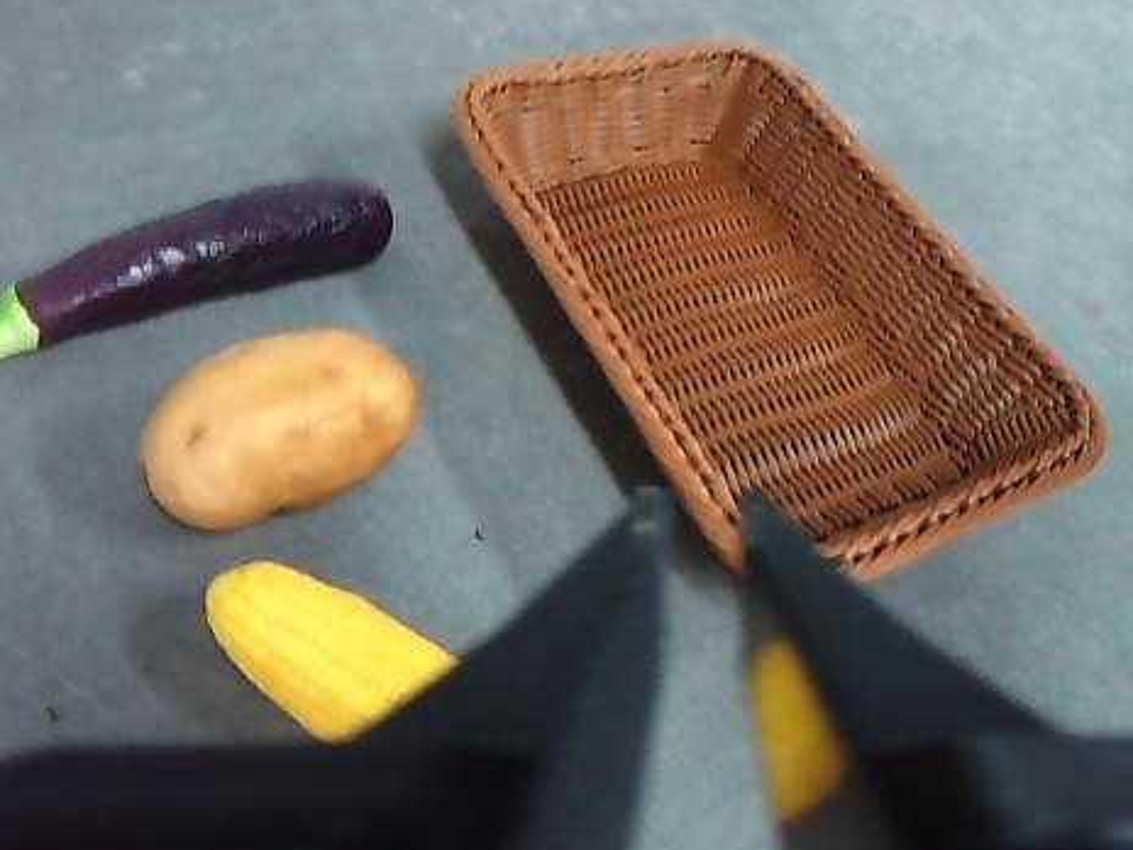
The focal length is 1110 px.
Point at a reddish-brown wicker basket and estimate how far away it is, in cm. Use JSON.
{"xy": [772, 286], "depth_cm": 55.5}
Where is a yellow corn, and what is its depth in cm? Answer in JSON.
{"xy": [318, 648], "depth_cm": 34.1}
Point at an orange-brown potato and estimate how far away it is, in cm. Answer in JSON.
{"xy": [282, 428], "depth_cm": 37.5}
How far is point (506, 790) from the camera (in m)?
0.067
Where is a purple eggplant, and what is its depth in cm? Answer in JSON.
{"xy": [196, 255], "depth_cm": 44.3}
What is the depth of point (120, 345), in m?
0.439
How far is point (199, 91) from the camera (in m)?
0.551
